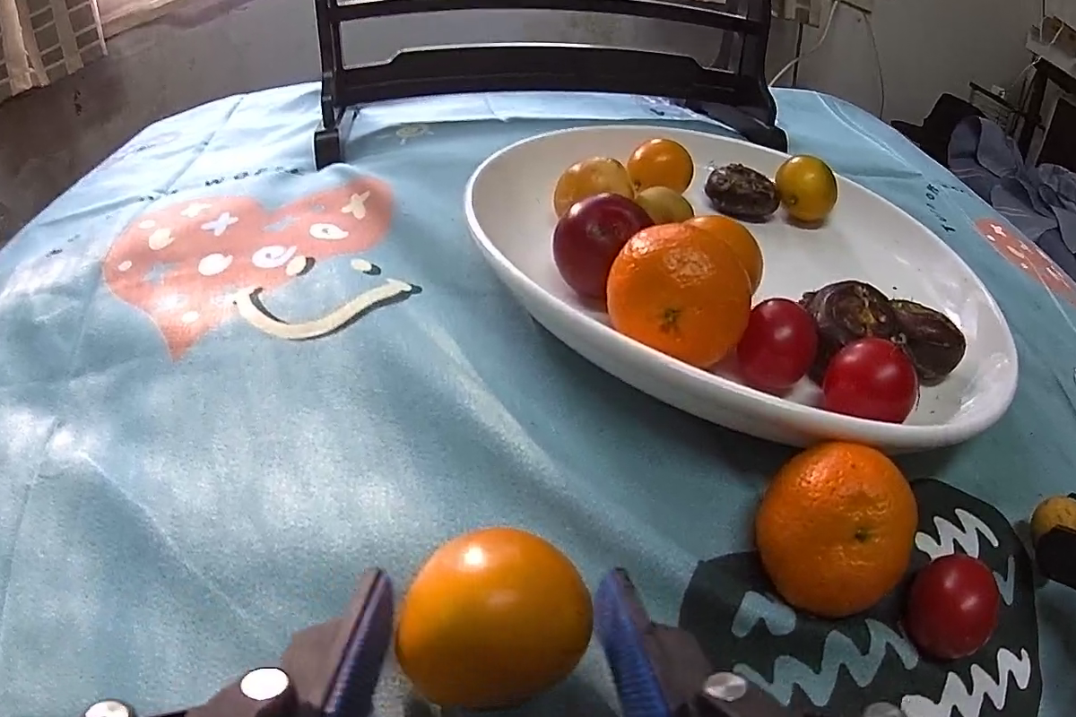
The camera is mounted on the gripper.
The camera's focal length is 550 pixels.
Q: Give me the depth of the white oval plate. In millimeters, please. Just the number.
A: 237
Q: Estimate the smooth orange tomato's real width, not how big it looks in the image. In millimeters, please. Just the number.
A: 40
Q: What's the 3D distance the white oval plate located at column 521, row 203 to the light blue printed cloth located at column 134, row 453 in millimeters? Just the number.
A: 192
